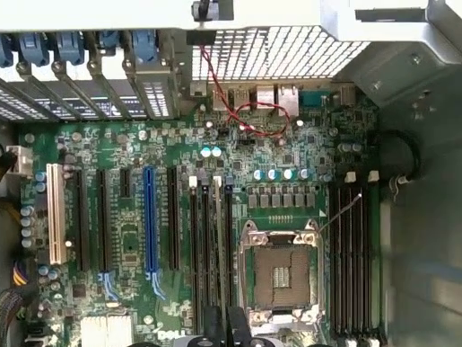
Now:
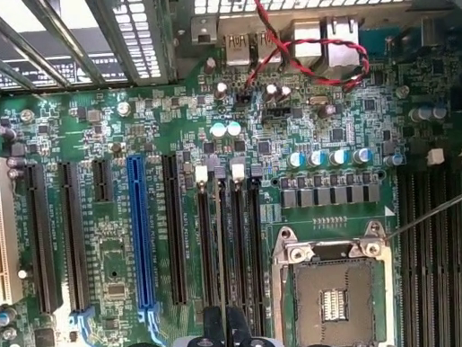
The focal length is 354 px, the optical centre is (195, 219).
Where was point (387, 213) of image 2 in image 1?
[320, 214]
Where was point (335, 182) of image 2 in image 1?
[285, 191]
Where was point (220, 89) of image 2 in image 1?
[208, 125]
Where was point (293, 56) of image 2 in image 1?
[256, 107]
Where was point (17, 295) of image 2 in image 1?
[63, 258]
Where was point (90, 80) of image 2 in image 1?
[120, 114]
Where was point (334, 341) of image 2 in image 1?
[281, 302]
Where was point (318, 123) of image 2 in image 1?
[275, 150]
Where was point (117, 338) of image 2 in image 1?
[129, 293]
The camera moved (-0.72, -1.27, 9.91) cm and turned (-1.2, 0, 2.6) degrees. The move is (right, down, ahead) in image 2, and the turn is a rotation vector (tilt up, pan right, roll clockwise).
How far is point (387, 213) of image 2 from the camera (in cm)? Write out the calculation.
Match in image 1: (320, 214)
Lens distortion: small
Corrected for the turn = (320, 214) rotated by (1.2, 0, -2.6) degrees = (320, 201)
Disparity in x = 320 - 387 = -67 px
Pixels from centre = 320 - 195 = 125 px
Depth = (focal length * move right - pixels from centre * move ahead) / disparity = (354 * (-0.72) - 125 * 9.91) / (-67) = (-254.88 - 1238.75) / (-67) = -1493.63 / (-67) = 22.3 cm
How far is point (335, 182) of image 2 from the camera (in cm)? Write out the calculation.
Match in image 1: (285, 191)
Lens distortion: small
Corrected for the turn = (285, 191) rotated by (1.2, 0, -2.6) degrees = (284, 179)
Disparity in x = 284 - 335 = -51 px
Pixels from centre = 284 - 195 = 89 px
Depth = (focal length * move right - pixels from centre * move ahead) / disparity = (354 * (-0.72) - 89 * 9.91) / (-51) = (-254.88 - 881.99) / (-51) = -1136.87 / (-51) = 22.3 cm
